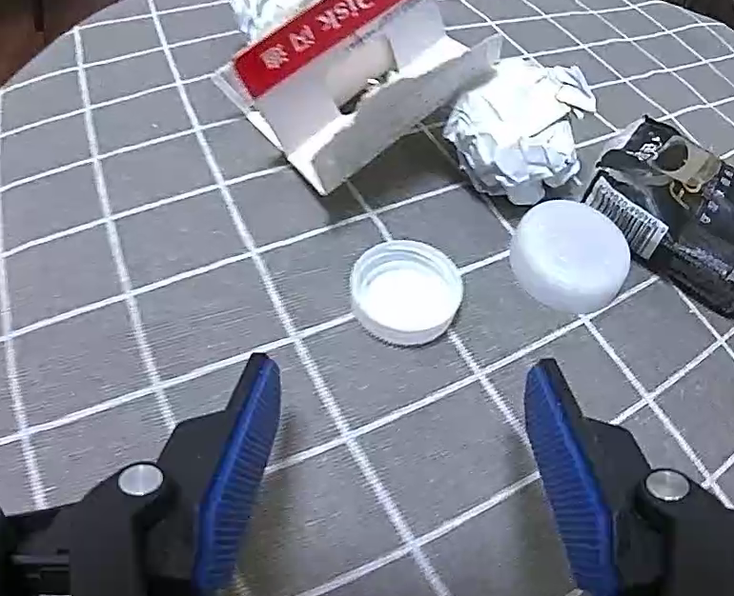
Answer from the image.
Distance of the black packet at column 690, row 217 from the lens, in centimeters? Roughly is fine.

17 cm

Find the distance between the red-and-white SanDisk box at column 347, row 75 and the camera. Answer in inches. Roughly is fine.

7 in

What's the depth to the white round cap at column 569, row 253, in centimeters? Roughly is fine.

17 cm

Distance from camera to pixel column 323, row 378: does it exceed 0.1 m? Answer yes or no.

yes

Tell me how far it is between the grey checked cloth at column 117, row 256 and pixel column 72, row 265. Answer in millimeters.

15 mm

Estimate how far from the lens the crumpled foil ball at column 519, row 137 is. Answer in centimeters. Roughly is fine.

18 cm

